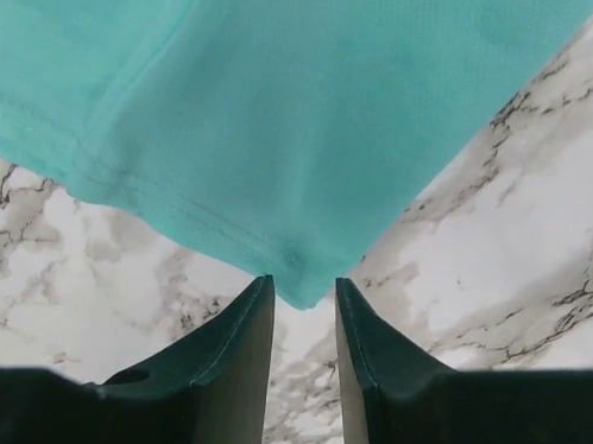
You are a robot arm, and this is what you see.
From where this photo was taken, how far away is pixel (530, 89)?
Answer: 0.146 m
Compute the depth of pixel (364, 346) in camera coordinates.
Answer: 0.088 m
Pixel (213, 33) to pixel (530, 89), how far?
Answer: 0.101 m
